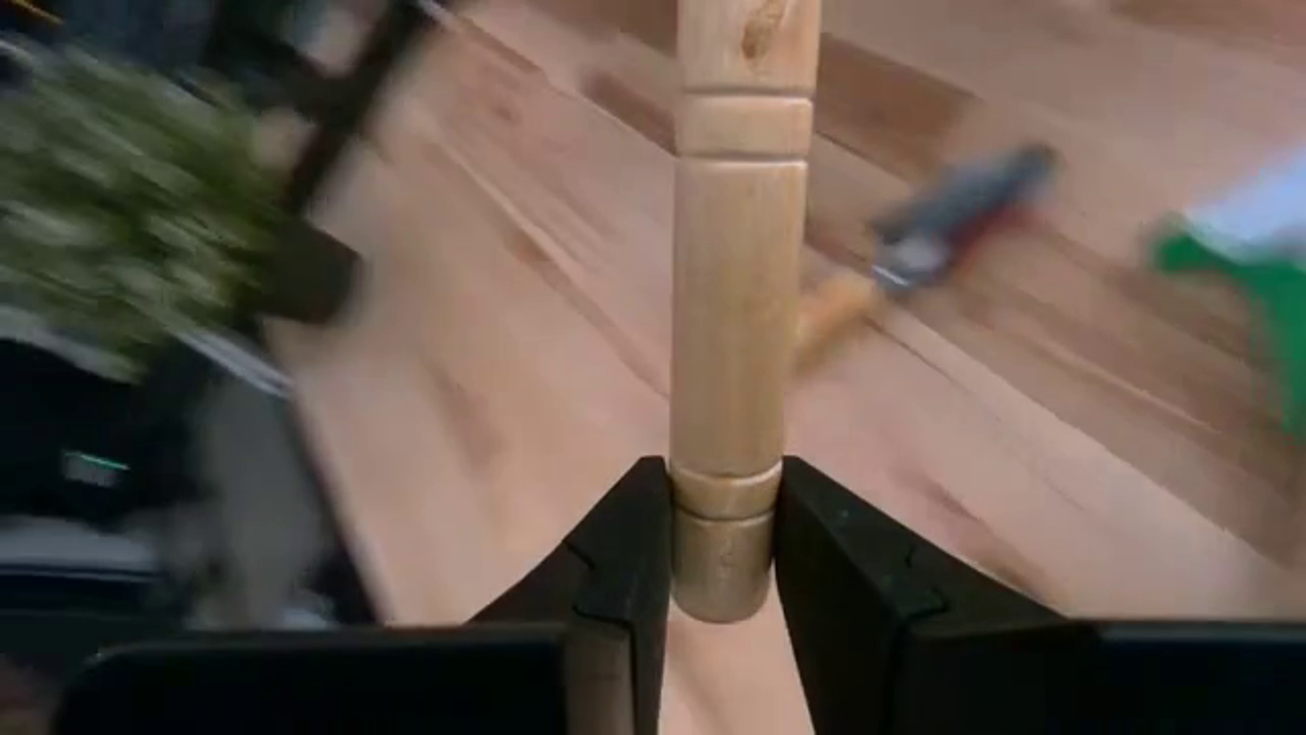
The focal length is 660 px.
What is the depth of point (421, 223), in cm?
48.1
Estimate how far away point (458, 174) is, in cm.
47.0
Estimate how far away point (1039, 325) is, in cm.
23.5
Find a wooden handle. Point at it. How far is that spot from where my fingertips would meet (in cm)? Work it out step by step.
Where the fingertips would meet: pixel (730, 478), depth ≈ 10.9 cm
Wooden handle: pixel (739, 266), depth ≈ 8.1 cm
Forward = object depth − fingertip depth = 8.1 − 10.9 = -2.8 cm
Right of the fingertips ≈ -0.2 cm
Down from the fingertips ≈ -3.1 cm
Total distance = √(forward² + right² + down²) = √((-2.8)² + (-0.2)² + (-3.1)²) = 4.2 cm
